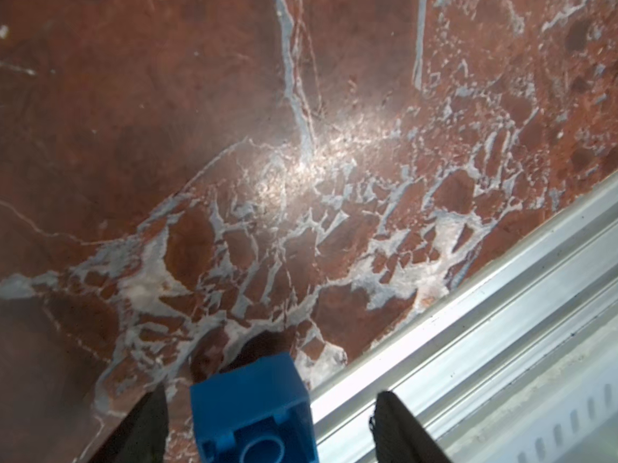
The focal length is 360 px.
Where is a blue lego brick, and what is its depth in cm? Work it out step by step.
Position in the image: (255, 435)
Opposite edges: (199, 453), (313, 421)
Size in pixels = sqrt((313 - 199)^2 + (453 - 421)^2) = 118 px
True size: about 3.2 cm
Distance = focal length * true size / size in pixels = 360 * 3.2 / 118 = 9.8 cm
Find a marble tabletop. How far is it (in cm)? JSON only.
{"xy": [146, 107], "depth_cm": 9.0}
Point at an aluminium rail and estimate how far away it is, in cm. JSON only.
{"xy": [539, 320], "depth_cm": 15.5}
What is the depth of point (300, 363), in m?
0.125
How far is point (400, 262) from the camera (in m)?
0.126
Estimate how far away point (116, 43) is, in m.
0.084
